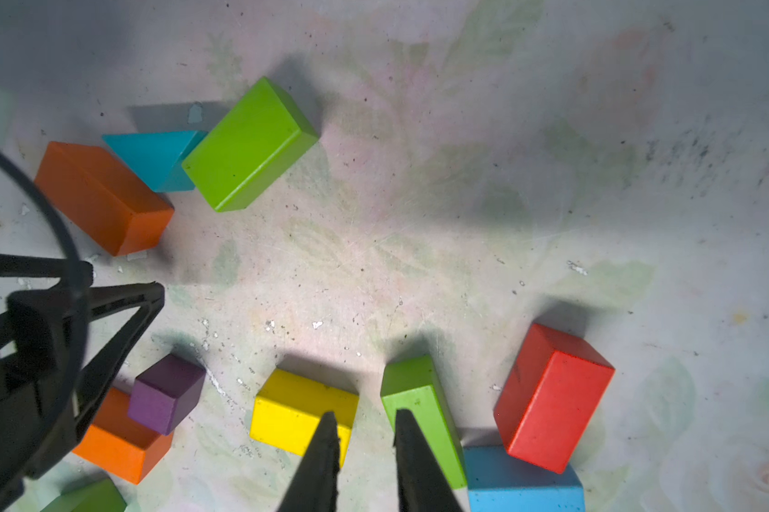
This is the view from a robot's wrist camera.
jaw tips to the yellow block at [293, 402] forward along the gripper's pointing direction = 2.4 inches
fingertip-to-green block at [265, 134] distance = 4.7 inches
the light-blue block at [510, 484] approach depth from the jaw tips = 1.3 inches
tool tip to the red block at [562, 375] along axis = 1.8 inches
